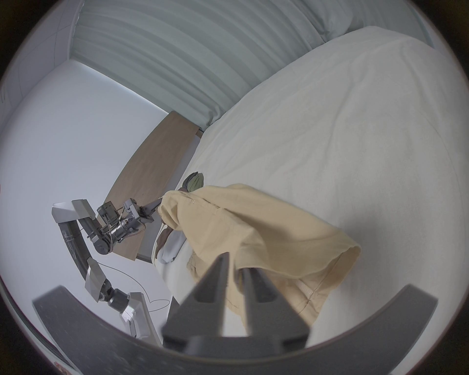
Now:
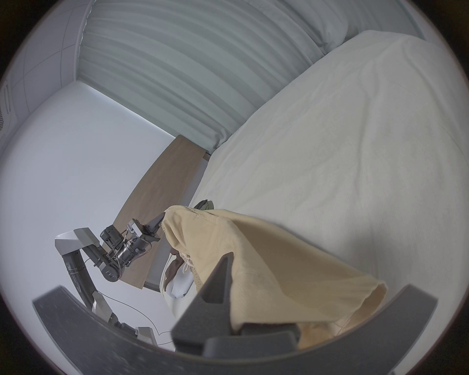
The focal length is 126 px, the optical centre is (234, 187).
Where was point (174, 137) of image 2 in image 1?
[167, 113]
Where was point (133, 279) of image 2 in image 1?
[125, 251]
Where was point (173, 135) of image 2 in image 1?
[167, 111]
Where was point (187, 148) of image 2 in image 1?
[181, 124]
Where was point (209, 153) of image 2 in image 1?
[202, 130]
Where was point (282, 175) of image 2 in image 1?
[265, 146]
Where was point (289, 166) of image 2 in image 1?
[272, 138]
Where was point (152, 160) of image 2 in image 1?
[145, 136]
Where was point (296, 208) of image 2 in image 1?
[273, 172]
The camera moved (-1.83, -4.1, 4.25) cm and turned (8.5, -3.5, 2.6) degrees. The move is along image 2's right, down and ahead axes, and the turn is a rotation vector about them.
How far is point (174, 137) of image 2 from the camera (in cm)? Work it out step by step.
In image 1: (167, 113)
Lens distortion: too large to triangulate
Estimated depth ≈ 139.4 cm
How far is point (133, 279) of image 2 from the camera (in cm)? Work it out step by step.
In image 1: (125, 251)
Lens distortion: too large to triangulate
Estimated depth ≈ 62.0 cm
